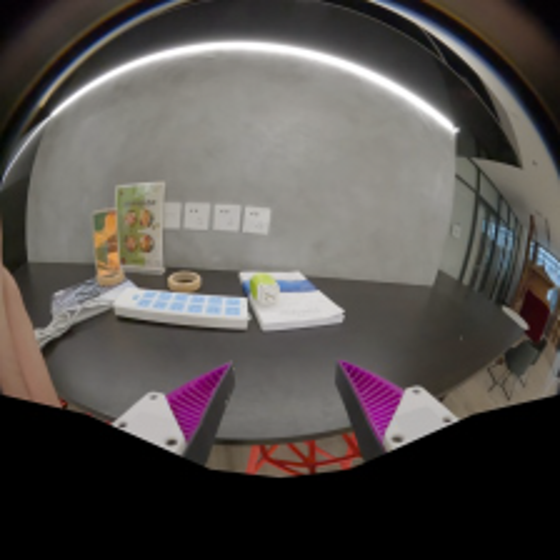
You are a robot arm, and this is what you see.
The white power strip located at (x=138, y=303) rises 3.7 centimeters from the table.
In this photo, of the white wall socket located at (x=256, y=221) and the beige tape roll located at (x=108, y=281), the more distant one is the white wall socket.
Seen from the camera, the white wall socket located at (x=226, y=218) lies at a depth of 69.3 centimeters.
